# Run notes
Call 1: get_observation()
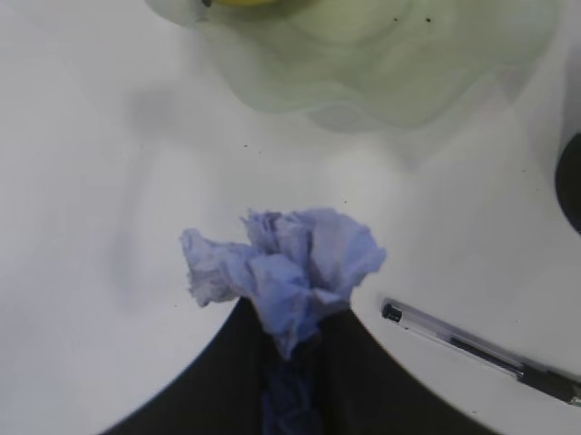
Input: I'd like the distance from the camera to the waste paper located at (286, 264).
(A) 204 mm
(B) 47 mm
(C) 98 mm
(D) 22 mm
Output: (C) 98 mm
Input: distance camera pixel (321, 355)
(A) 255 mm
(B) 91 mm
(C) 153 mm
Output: (B) 91 mm
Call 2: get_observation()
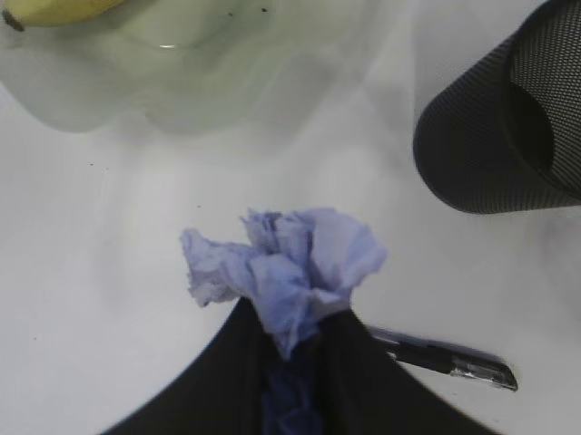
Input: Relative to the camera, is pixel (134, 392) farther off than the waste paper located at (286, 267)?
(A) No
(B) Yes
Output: (B) Yes
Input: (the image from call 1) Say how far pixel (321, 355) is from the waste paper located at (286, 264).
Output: 20 mm
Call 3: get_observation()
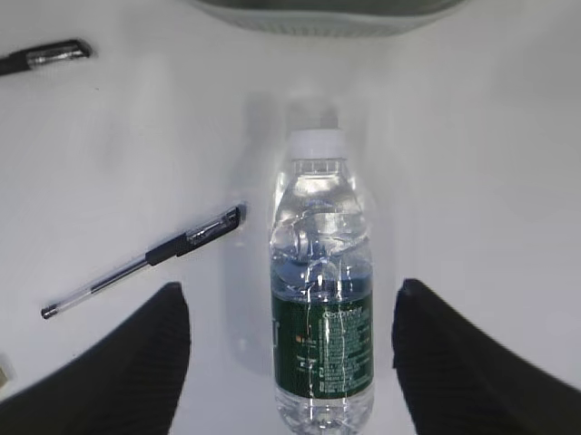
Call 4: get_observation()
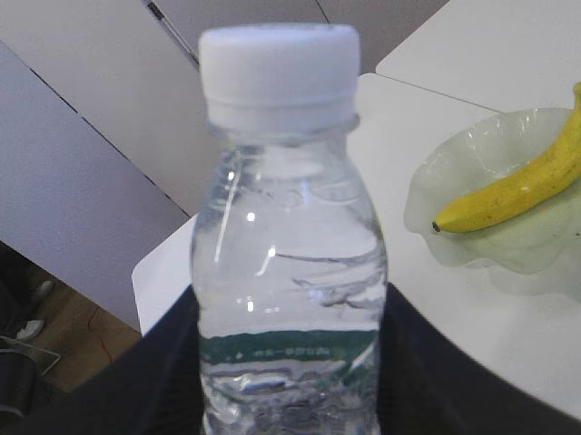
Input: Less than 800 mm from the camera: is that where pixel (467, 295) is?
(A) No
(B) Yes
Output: (B) Yes
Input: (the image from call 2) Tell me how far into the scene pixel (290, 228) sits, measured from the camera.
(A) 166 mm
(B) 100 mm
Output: (B) 100 mm
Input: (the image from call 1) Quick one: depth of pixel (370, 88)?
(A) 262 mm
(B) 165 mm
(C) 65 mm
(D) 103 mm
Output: (A) 262 mm
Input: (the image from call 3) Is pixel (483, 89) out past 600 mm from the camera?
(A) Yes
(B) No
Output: (B) No
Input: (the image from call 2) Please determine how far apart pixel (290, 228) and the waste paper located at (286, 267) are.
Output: 9 mm
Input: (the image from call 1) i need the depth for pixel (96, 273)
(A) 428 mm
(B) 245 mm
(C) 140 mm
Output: (B) 245 mm
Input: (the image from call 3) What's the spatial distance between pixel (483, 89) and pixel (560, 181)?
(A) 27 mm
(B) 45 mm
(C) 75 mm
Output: (C) 75 mm
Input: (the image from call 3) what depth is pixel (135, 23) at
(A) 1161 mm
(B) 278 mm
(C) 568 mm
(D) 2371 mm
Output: (B) 278 mm
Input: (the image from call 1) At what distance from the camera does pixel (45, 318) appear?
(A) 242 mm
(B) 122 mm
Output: (A) 242 mm
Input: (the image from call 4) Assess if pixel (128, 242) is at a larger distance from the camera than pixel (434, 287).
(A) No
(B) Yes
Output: (B) Yes
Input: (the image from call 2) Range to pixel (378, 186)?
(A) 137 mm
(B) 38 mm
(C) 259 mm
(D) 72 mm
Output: (C) 259 mm
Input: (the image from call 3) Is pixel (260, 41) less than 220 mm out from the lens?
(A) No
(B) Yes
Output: (A) No
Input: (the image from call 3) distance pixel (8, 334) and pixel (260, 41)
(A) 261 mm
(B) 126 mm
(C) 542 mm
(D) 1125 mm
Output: (A) 261 mm
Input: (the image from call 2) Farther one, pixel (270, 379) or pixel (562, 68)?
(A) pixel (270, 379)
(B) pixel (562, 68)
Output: (B) pixel (562, 68)
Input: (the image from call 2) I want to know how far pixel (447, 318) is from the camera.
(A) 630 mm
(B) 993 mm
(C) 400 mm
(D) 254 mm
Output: (D) 254 mm
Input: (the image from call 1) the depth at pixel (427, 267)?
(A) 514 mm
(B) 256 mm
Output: (B) 256 mm
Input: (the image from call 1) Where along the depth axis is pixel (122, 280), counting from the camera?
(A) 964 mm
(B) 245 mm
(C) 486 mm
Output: (B) 245 mm
